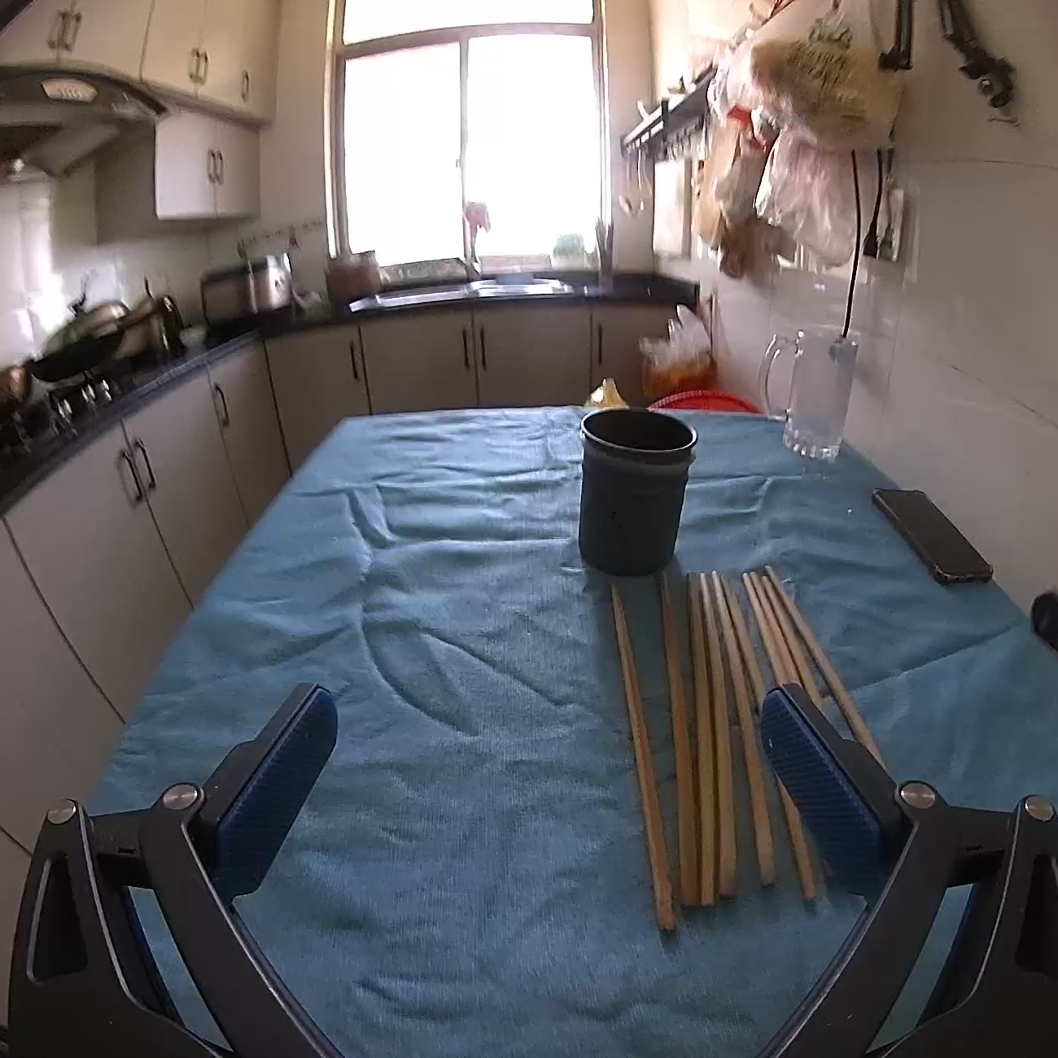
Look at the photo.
Need the empty-looking cup's length. Report lengths in m.
=> Approx. 0.125 m.
Between the empty-looking cup seen at (x=634, y=497) and the bench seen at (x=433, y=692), how far is it? Report lengths in m.
=> Approx. 0.175 m.
Give me the width of the empty-looking cup, please. Report lengths in m.
=> Approx. 0.071 m.
